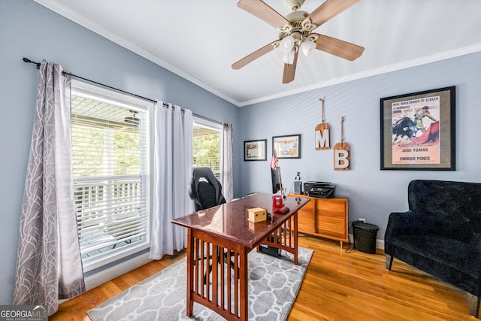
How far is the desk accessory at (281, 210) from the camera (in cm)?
167.6
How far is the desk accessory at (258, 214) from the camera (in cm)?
141.6
